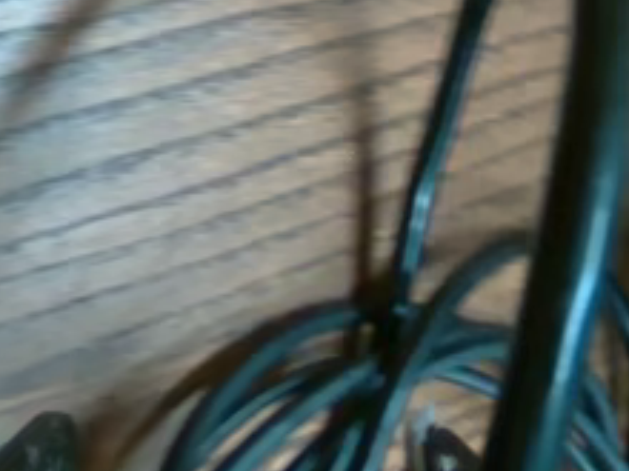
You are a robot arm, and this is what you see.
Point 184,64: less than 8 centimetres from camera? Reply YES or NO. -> NO
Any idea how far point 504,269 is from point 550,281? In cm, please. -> approx. 11.6 centimetres
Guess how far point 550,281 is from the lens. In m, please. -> approx. 0.062 metres
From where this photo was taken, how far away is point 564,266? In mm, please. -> approx. 62 millimetres
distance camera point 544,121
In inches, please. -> approx. 7.0 inches
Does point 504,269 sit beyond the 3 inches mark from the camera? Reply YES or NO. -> YES
